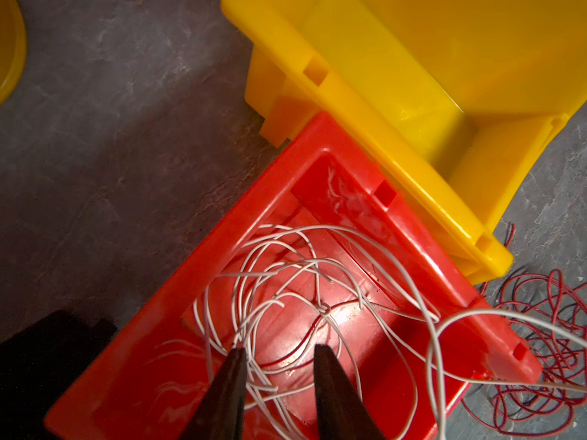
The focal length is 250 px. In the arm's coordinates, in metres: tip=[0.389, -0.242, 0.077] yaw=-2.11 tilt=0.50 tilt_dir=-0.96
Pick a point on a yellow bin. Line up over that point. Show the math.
Yellow bin: at (452, 84)
Spot straight below the gripper: (260, 305)
Offset right in the picture ≈ 0.134 m
Offset up in the picture ≈ 0.135 m
Picture right, in the arm's axes = (cos(yaw), sin(yaw)) = (cos(-2.11), sin(-2.11)) = (-0.513, -0.858)
Picture up, in the arm's axes = (-sin(yaw), cos(yaw)) = (0.858, -0.513)
Move = offset right × picture right + offset up × picture up = 0.134 × (-0.513, -0.858) + 0.135 × (0.858, -0.513) = (0.047, -0.184) m
Goal = tip + move = (0.389, -0.242) + (0.047, -0.184) = (0.436, -0.426) m
Length of the move = √(0.047² + (-0.184)²) = 0.190 m
Lined up before moving (within 0.02 m)? 0.190 ≥ 0.02, so no
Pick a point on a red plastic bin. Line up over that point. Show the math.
Red plastic bin: at (105, 407)
Spot straight below the gripper: (260, 305)
Offset right in the picture ≈ -0.056 m
Offset up in the picture ≈ -0.001 m
Picture right, in the arm's axes = (cos(yaw), sin(yaw)) = (cos(-2.11), sin(-2.11)) = (-0.513, -0.858)
Picture up, in the arm's axes = (-sin(yaw), cos(yaw)) = (0.858, -0.513)
Move = offset right × picture right + offset up × picture up = -0.056 × (-0.513, -0.858) + (-0.001) × (0.858, -0.513) = (0.028, 0.049) m
Goal = tip + move = (0.389, -0.242) + (0.028, 0.049) = (0.417, -0.193) m
Length of the move = √(0.028² + 0.049²) = 0.056 m
Lined up before moving (within 0.02 m)? 0.056 ≥ 0.02, so no
